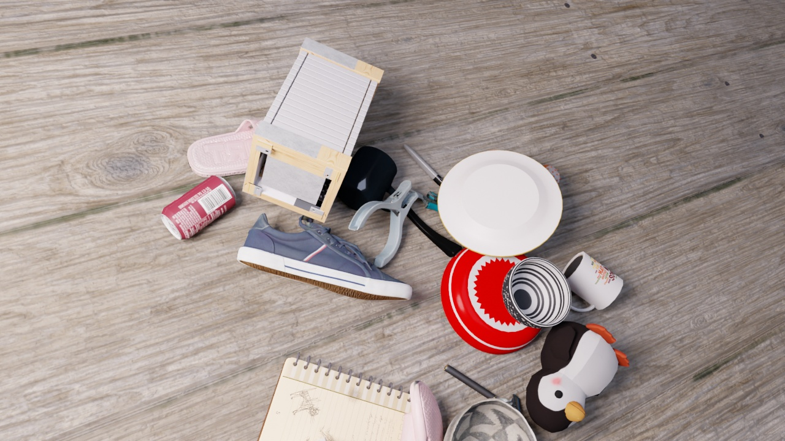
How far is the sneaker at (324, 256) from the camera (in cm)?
94.7
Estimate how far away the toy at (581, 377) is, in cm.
97.4
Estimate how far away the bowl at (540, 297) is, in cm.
97.6
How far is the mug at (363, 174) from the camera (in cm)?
103.6
